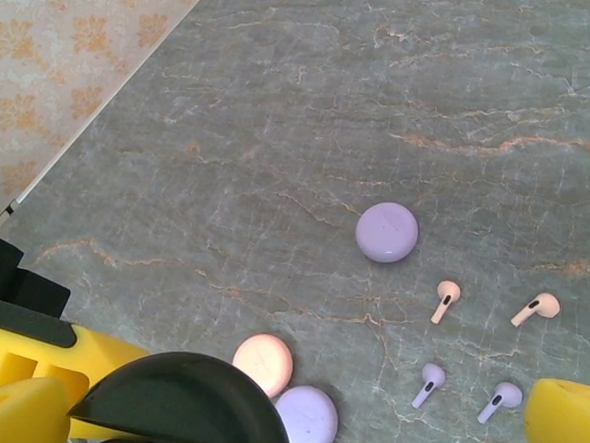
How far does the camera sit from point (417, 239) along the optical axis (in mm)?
368

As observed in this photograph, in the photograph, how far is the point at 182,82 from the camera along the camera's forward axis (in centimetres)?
55.6

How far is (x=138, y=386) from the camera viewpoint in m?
0.087

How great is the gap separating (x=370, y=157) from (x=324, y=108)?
0.080 metres

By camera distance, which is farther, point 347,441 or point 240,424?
point 347,441

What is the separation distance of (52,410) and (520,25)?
467 mm

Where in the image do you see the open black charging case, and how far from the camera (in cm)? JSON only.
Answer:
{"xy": [179, 436], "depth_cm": 8.4}

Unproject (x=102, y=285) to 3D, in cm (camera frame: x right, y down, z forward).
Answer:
(-19.9, 6.6, 47.1)

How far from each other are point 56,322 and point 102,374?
0.68 inches

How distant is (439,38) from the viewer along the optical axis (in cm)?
44.2

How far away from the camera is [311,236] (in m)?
0.405

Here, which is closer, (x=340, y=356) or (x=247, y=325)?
(x=340, y=356)

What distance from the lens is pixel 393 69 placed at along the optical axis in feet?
1.467

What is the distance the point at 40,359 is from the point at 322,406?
0.251 meters

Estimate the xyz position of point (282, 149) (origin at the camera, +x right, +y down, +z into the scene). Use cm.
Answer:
(-1.2, -7.1, 45.6)

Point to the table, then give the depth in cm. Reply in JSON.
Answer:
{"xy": [502, 67], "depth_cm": 40.4}

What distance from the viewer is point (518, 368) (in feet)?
1.002

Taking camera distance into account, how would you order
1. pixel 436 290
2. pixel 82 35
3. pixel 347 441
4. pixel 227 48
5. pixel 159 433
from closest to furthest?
pixel 159 433
pixel 347 441
pixel 436 290
pixel 227 48
pixel 82 35

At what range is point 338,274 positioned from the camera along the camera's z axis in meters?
0.381
